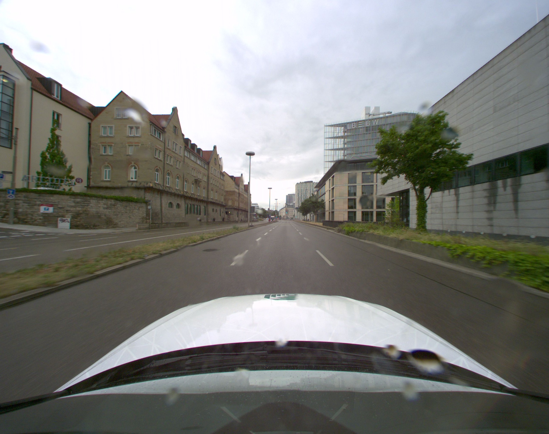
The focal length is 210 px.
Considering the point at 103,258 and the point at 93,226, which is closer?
the point at 103,258

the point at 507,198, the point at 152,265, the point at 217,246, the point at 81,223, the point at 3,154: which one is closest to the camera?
the point at 152,265

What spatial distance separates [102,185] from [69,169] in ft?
25.3

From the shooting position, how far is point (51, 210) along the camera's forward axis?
20139 millimetres

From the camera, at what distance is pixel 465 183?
57.2 feet

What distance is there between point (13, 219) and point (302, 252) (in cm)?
2642

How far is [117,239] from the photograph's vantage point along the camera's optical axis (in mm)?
14539

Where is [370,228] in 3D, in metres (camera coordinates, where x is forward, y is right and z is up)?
(15.31, 6.85, -0.96)

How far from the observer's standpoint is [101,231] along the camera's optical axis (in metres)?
21.3

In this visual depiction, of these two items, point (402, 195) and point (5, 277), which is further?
point (402, 195)

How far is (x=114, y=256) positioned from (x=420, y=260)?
34.7ft

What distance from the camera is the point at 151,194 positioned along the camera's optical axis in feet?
106

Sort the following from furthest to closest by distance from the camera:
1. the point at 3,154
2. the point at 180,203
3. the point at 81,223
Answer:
1. the point at 180,203
2. the point at 3,154
3. the point at 81,223

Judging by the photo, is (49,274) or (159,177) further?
(159,177)

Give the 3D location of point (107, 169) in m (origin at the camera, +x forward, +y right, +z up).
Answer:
(32.37, -26.96, 7.21)

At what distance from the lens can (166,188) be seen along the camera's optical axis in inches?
1432

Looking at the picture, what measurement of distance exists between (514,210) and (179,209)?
143ft

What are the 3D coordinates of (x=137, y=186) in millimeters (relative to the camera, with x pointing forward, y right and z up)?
(31605, -21718, 4465)

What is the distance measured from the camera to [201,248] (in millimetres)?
10372

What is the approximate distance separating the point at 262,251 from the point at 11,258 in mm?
9317

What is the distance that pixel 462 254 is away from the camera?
19.5 feet

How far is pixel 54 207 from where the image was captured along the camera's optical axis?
66.7 ft

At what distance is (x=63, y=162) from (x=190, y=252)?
91.2 ft
